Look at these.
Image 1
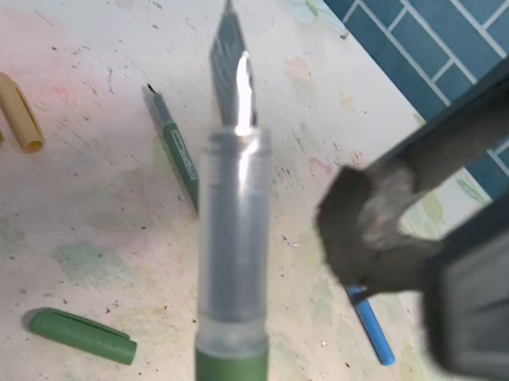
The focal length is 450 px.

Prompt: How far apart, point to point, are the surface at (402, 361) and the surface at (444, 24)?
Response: approx 448 millimeters

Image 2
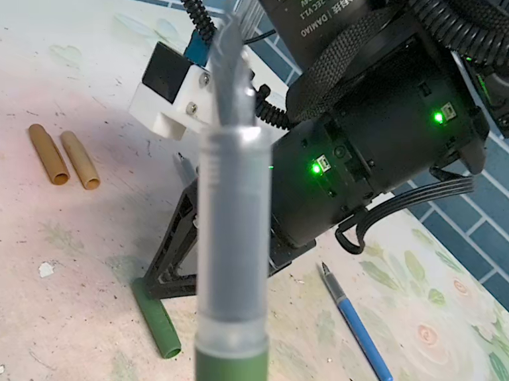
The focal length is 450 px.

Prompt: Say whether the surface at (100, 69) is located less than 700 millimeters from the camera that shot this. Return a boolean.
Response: true

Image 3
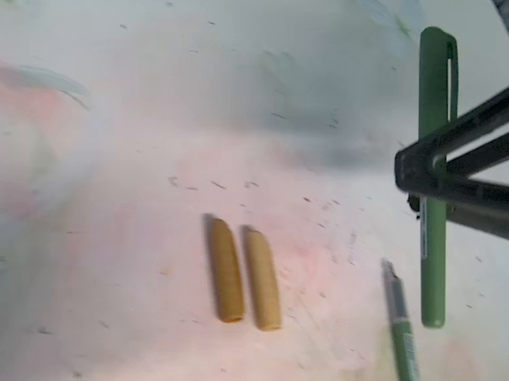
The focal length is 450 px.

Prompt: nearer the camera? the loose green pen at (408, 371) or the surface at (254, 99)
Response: Pretty sure it's the loose green pen at (408, 371).

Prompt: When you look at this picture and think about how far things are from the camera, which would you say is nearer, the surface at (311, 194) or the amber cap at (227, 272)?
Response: The amber cap at (227, 272) is closer.

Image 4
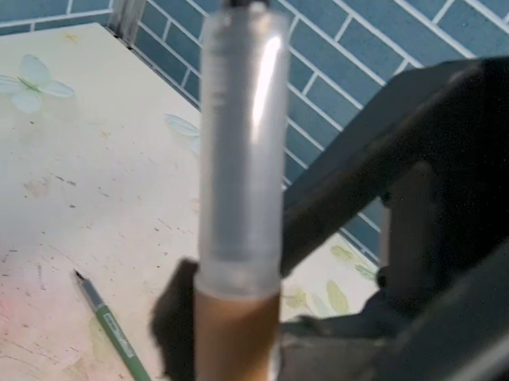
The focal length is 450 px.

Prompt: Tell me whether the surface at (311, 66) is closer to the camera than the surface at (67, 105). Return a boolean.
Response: false

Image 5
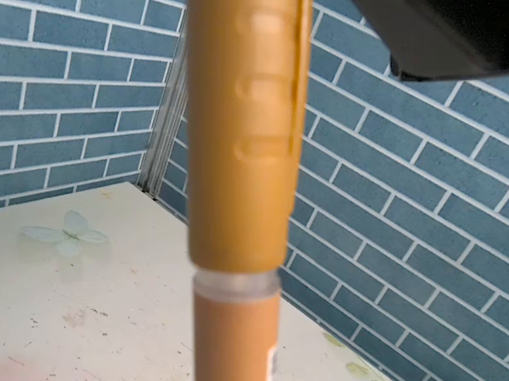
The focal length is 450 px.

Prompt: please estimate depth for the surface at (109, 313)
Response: Close to 522 millimeters.

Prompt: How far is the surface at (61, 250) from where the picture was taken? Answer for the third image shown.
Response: I'd say 228 millimeters.

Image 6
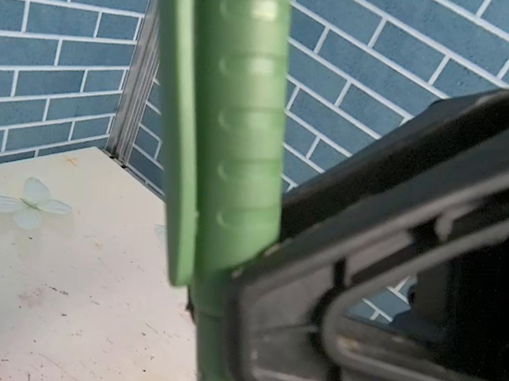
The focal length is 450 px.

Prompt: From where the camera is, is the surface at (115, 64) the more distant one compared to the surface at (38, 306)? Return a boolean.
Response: true

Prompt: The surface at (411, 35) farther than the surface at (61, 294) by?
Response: 129 millimeters farther.

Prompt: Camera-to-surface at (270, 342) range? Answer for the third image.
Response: About 262 millimeters from the camera.

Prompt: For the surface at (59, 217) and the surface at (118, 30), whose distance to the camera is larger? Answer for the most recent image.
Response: That would be the surface at (118, 30).

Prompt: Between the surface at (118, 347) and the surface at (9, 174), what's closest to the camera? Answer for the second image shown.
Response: It looks like the surface at (118, 347) is nearer.

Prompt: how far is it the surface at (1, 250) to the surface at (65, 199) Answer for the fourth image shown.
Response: Around 88 millimeters, point to point.

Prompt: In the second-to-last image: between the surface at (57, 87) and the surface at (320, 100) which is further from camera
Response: The surface at (320, 100), I'd say.

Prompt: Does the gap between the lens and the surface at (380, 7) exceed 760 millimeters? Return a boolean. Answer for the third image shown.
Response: false

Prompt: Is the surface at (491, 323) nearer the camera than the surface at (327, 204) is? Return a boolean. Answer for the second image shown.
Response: false

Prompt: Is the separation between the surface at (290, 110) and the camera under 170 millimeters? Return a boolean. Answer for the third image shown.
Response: false

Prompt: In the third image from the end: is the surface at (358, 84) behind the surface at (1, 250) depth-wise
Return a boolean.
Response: true

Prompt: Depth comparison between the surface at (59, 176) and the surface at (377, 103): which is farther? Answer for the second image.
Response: I'd go with the surface at (59, 176).

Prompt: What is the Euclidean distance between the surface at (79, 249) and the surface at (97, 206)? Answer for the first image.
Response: The distance is about 34 millimeters.

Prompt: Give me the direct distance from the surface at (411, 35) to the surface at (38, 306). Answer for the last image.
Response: Estimated: 550 millimeters.

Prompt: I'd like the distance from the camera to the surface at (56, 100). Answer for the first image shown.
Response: I'd say 329 millimeters.

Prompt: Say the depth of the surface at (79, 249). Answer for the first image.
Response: Depth: 273 millimeters.

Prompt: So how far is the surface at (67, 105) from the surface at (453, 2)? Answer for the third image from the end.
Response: It's about 481 millimeters.

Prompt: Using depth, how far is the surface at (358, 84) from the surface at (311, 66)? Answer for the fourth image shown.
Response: It comes to 74 millimeters.

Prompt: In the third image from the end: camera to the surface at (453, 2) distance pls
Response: It's about 581 millimeters away.

